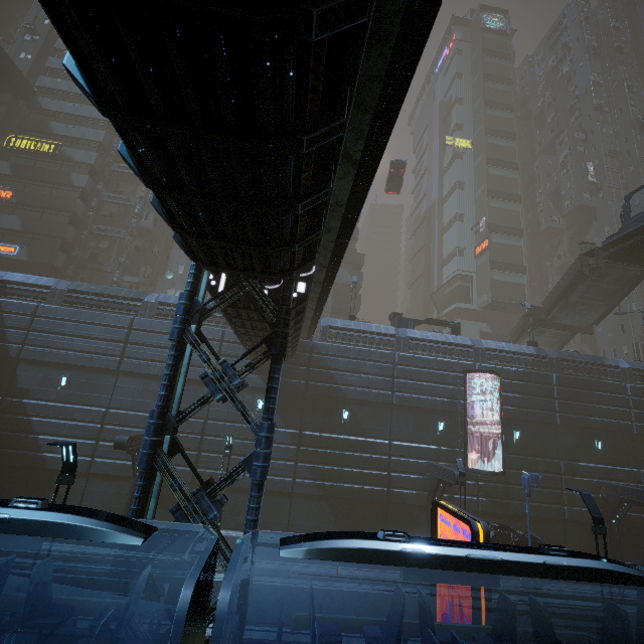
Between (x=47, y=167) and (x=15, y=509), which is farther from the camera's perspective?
(x=47, y=167)

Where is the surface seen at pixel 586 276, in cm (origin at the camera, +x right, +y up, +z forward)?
(2101, 364, 2561)

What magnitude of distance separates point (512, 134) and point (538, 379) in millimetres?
47948

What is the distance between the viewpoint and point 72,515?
4613mm

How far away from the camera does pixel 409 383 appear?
2234cm

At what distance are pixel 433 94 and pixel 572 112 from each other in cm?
2707

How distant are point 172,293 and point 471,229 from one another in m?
43.7

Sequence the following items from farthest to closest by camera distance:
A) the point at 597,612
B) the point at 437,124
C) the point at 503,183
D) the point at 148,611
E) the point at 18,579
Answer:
the point at 437,124 > the point at 503,183 > the point at 597,612 > the point at 18,579 > the point at 148,611

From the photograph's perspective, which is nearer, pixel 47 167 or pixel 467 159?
pixel 47 167

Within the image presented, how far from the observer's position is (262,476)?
753 centimetres

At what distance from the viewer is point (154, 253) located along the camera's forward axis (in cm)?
3900

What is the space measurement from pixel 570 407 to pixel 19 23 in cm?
8863

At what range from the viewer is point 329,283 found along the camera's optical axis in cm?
1289

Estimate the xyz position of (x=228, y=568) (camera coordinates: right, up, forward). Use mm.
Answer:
(-1297, -3429, 4488)

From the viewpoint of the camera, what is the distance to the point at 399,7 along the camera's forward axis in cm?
413

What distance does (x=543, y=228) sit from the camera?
55531mm

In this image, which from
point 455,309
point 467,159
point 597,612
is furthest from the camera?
point 467,159

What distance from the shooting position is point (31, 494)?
18344 mm

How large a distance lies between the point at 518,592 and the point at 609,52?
8594 centimetres

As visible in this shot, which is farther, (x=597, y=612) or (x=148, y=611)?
(x=597, y=612)

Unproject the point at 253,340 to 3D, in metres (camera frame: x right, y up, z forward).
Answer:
(-3.50, -0.95, 16.36)

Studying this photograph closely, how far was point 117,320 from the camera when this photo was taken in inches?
837

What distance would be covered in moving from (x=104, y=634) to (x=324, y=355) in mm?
18631
